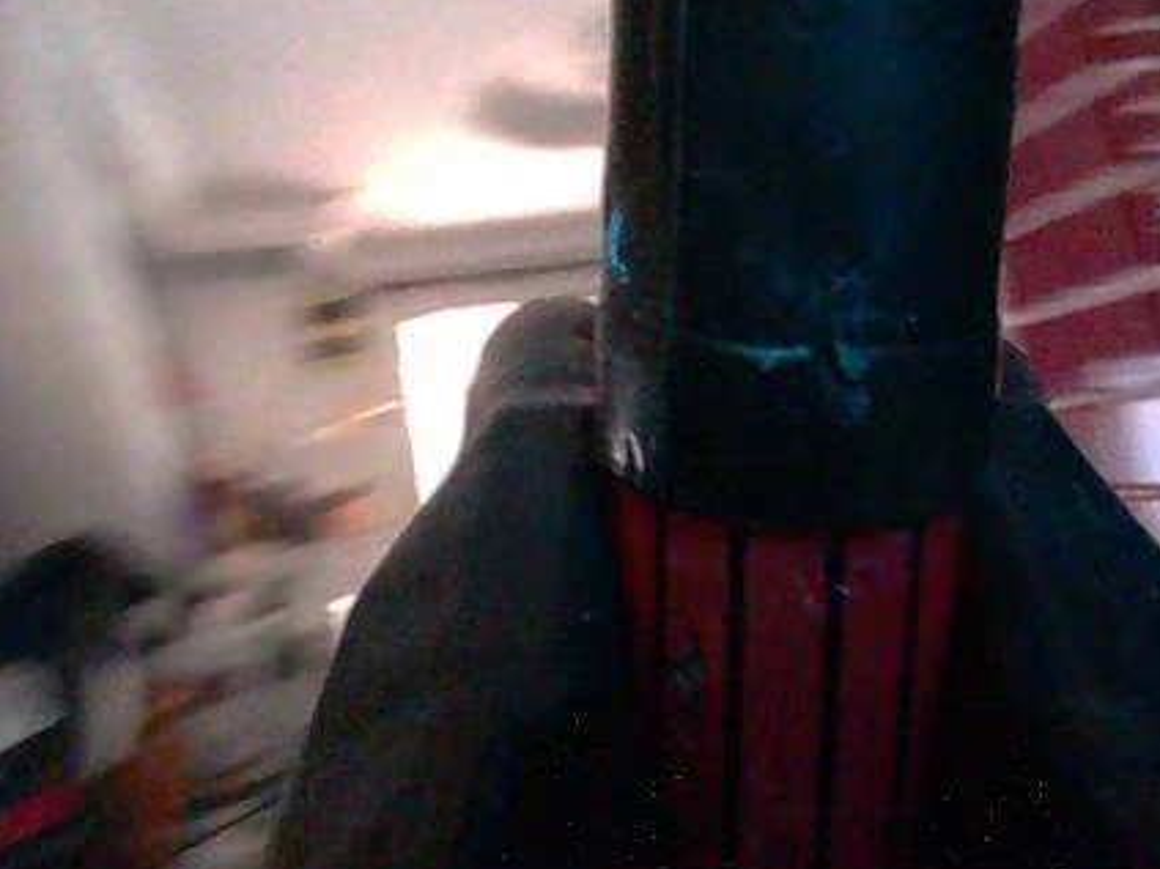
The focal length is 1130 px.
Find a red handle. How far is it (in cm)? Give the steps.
Position in the image: (785, 651)
Edges: (648, 720), (936, 720)
Span in pixels = 936 - 648 = 288 px
True span ≈ 1.6 cm
Distance from the camera = focal length · true span / span in pixels = 1130 · 1.6 / 288 = 6.3 cm
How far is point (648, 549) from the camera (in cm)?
6.1
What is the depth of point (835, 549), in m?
0.060
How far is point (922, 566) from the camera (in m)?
0.061
